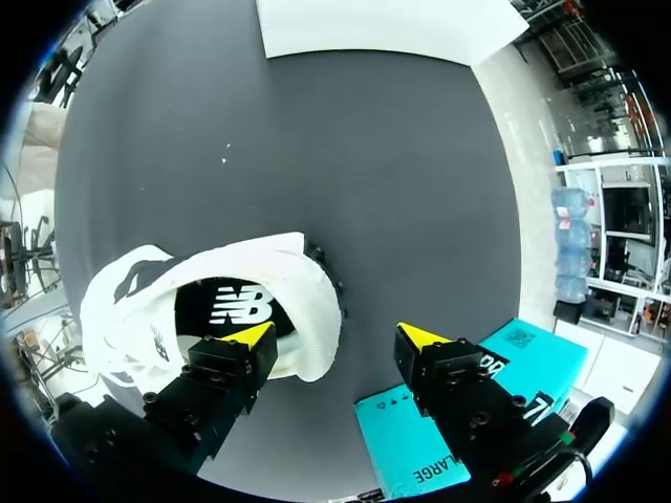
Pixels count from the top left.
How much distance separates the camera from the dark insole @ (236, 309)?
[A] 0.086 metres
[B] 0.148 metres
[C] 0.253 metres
B
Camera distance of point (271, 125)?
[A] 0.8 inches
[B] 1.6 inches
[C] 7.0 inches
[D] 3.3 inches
C
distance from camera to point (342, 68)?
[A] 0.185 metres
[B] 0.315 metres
A
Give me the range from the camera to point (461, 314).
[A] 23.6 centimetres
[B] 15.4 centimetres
A
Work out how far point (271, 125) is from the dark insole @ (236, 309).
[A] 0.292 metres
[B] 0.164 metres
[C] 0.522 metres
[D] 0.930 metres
B
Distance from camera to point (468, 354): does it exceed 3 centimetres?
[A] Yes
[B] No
A
